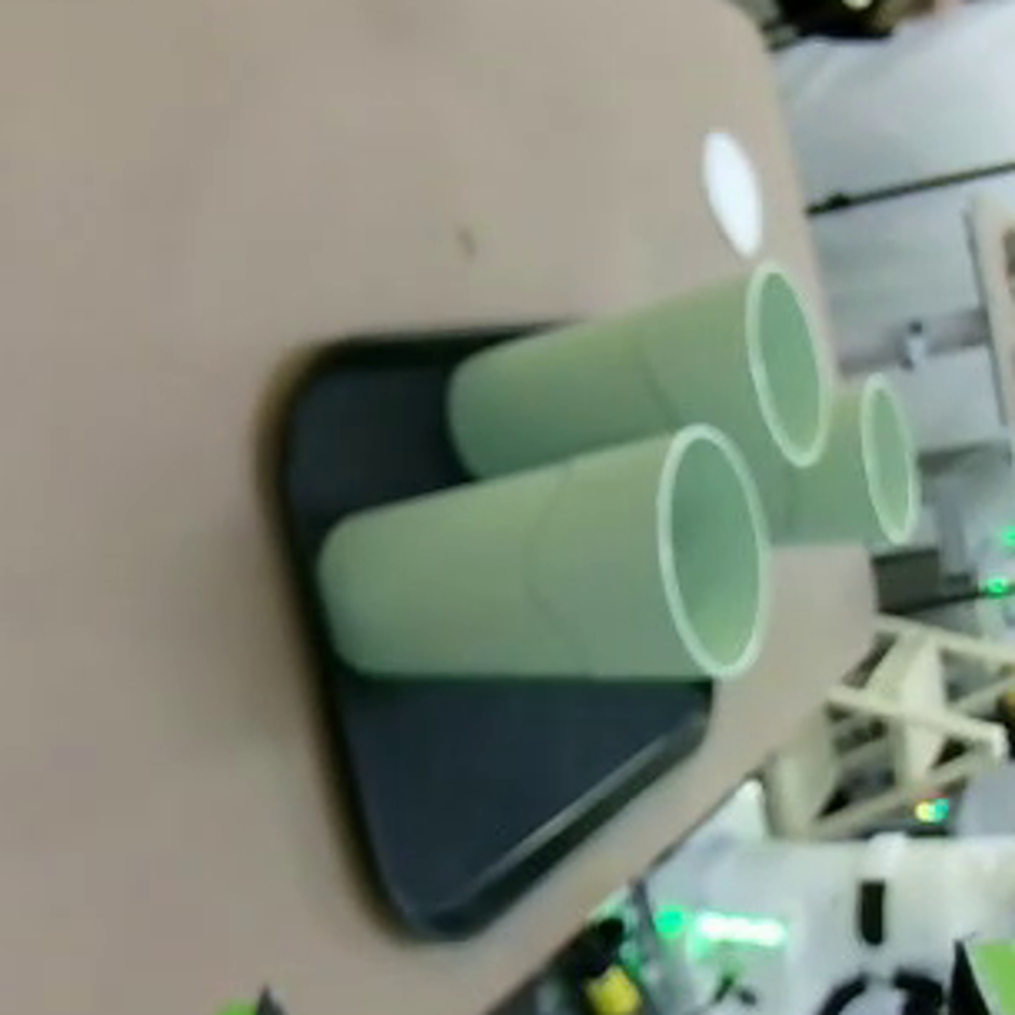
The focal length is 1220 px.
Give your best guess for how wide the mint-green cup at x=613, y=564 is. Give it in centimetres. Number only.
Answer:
7.2
